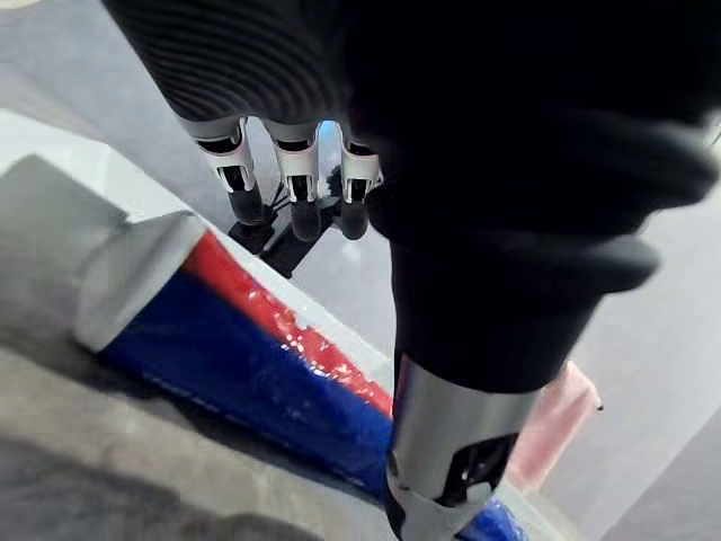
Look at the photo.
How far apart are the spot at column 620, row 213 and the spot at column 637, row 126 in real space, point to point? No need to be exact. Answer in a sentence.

I get 1 centimetre.

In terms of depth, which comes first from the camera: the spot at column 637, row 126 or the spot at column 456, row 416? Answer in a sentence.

The spot at column 637, row 126 is nearer the lens.

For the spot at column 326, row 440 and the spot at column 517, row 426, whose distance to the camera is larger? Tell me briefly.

Looks like the spot at column 326, row 440.

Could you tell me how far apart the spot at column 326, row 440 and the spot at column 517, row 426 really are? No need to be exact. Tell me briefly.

5 centimetres

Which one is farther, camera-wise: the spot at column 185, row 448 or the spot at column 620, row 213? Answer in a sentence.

The spot at column 185, row 448 is farther.

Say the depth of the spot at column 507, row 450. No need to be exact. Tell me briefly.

Around 8 centimetres.

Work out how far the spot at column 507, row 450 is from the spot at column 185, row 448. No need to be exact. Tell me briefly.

Estimated: 7 centimetres.

